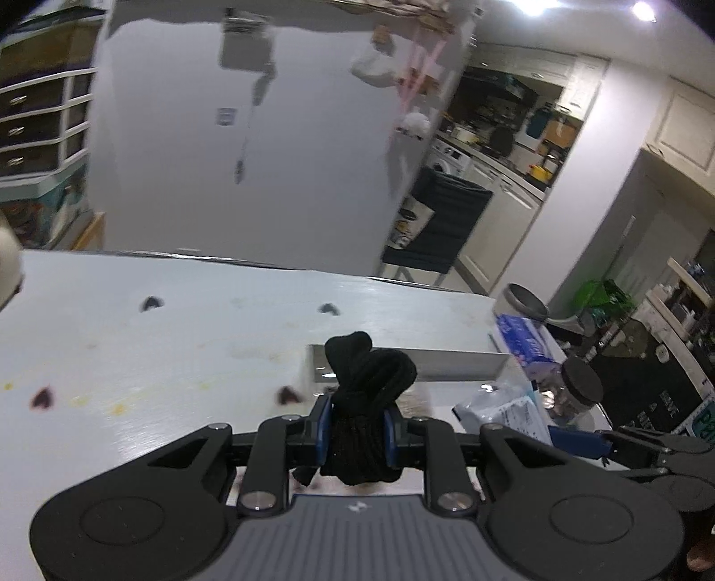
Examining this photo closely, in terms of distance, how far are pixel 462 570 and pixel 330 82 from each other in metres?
1.08

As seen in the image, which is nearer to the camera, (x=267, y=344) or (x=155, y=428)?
(x=155, y=428)

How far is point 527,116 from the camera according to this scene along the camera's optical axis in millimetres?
2213

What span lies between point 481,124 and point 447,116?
386 millimetres

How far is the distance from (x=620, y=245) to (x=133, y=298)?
1864 millimetres

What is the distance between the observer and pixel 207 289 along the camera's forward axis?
43.7 cm

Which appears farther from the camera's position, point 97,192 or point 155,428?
point 97,192

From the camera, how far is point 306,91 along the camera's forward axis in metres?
0.81

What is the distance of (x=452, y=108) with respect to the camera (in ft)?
8.82

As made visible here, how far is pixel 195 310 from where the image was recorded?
40.2cm

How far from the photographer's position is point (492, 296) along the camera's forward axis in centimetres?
211.7

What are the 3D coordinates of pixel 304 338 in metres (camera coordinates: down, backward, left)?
(0.017, -0.433, 0.068)

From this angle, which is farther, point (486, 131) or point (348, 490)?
point (486, 131)

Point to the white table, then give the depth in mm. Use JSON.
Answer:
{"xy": [134, 339], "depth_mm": 334}

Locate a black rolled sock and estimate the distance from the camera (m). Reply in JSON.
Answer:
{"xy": [363, 393], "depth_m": 0.140}

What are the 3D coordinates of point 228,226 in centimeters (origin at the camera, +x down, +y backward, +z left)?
(-34.5, -105.6, 44.2)

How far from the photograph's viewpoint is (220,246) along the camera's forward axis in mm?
1100

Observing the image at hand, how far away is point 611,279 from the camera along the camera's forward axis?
1.50 meters

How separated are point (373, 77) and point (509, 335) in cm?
84.7
